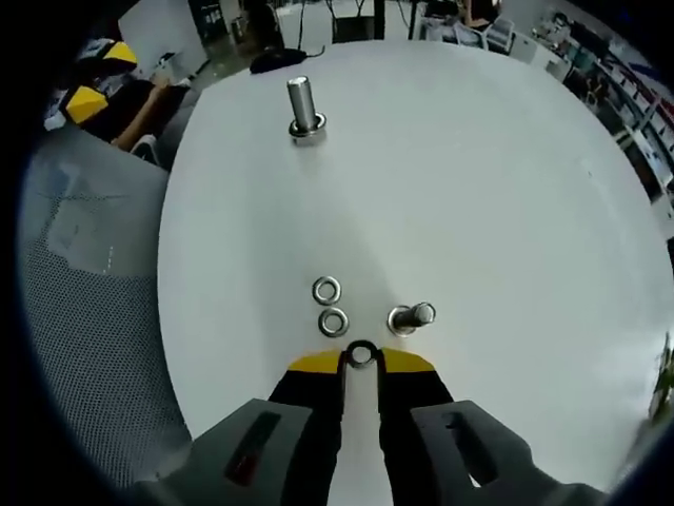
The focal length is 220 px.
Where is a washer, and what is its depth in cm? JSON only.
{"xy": [326, 279], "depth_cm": 14.7}
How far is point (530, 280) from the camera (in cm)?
13.8
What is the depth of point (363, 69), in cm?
26.0
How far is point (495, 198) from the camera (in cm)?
16.6
